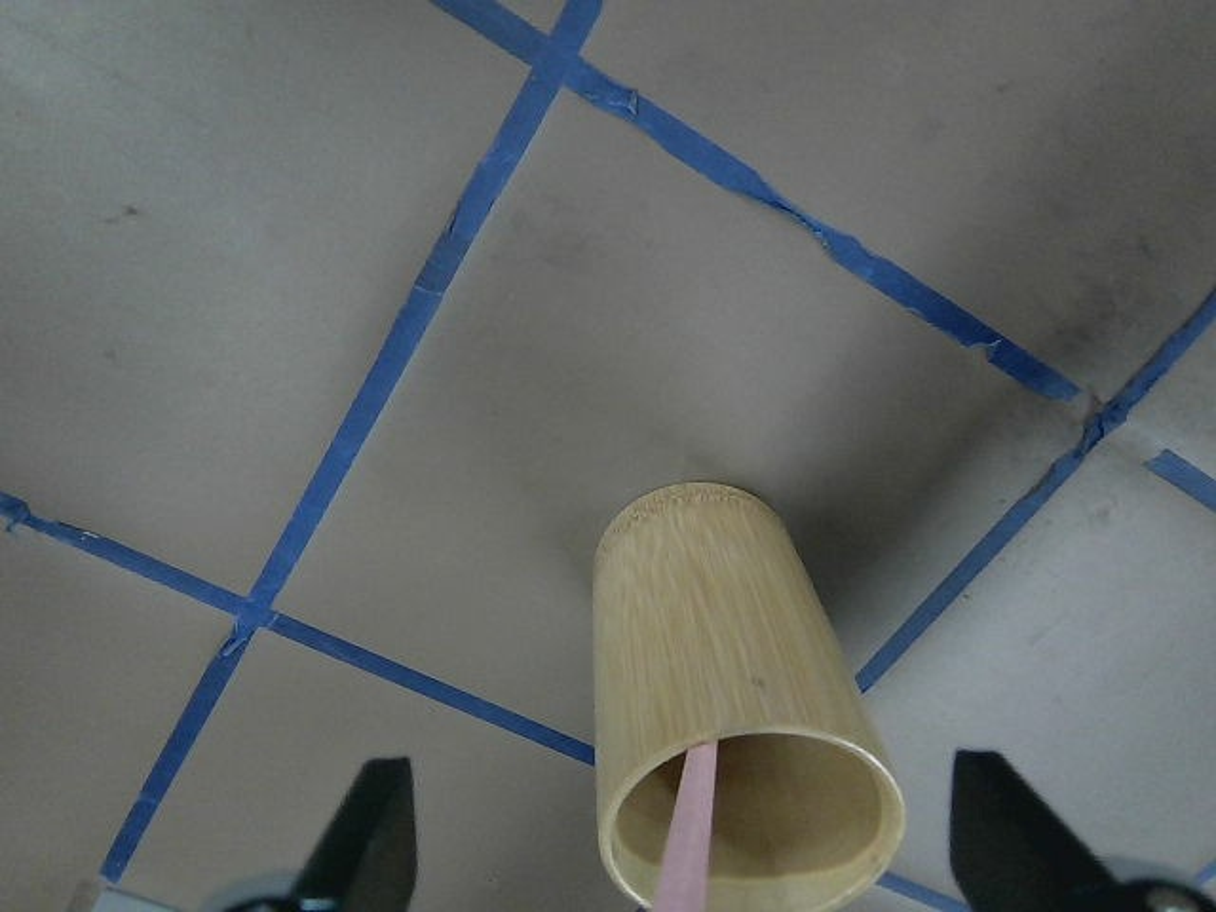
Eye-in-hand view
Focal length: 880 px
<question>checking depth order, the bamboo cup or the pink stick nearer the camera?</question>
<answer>The pink stick</answer>
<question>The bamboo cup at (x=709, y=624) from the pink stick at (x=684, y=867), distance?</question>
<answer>About 80 mm</answer>
